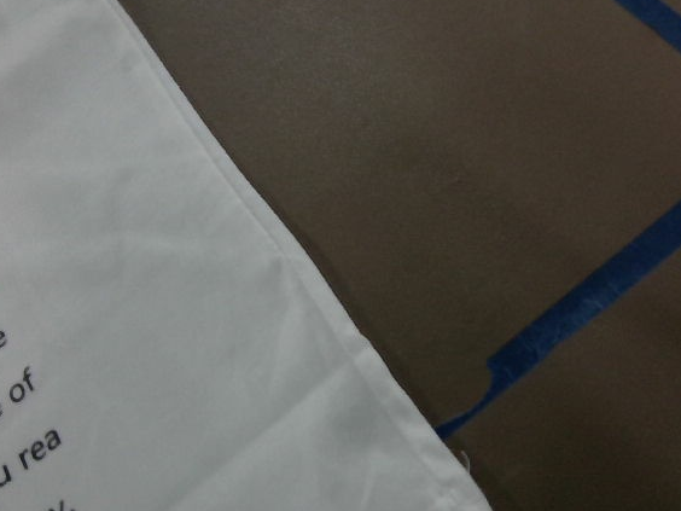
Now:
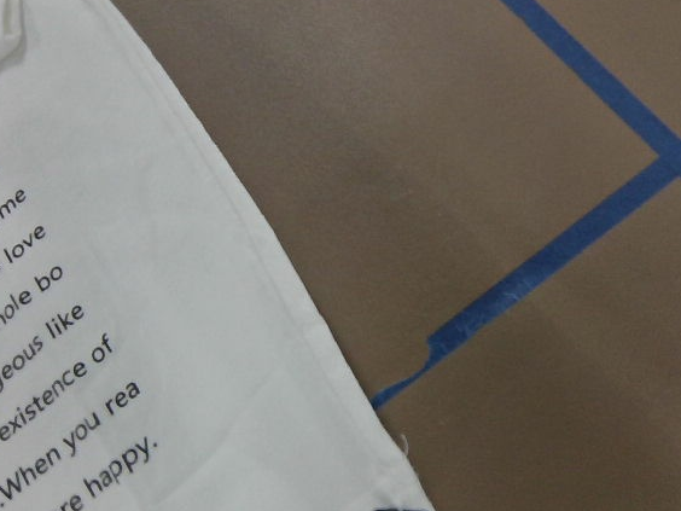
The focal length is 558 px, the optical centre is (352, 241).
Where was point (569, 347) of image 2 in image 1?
[676, 368]
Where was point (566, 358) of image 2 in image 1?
[674, 382]
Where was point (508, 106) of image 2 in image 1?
[572, 73]
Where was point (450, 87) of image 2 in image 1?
[498, 53]
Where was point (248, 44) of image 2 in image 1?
[250, 16]
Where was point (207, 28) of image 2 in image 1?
[201, 1]
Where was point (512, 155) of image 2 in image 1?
[581, 129]
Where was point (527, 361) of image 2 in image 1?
[621, 388]
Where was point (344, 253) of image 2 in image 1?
[375, 256]
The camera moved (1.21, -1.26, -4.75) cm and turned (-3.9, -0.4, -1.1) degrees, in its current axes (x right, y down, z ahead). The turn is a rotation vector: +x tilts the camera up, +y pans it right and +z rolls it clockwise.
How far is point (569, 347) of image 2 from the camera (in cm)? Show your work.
In image 1: (676, 368)
Lens distortion: small
Corrected for the turn = (676, 368) rotated by (3.9, 0.4, 1.1) degrees = (675, 335)
Shift in x = 675 - 569 = 106 px
Pixels from centre = 675 - 352 = 323 px
Depth = (focal length * move right - pixels from centre * move ahead) / shift = (558 * 1.21 - 323 * (-4.75)) / 106 = (675.18 - (-1534.25)) / 106 = 2209.43 / 106 = 20.8 cm
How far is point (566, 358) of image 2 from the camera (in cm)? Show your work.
In image 1: (674, 382)
Lens distortion: small
Corrected for the turn = (674, 382) rotated by (3.9, 0.4, 1.1) degrees = (672, 349)
Shift in x = 672 - 566 = 106 px
Pixels from centre = 672 - 352 = 320 px
Depth = (focal length * move right - pixels from centre * move ahead) / shift = (558 * 1.21 - 320 * (-4.75)) / 106 = (675.18 - (-1520)) / 106 = 2195.18 / 106 = 20.7 cm
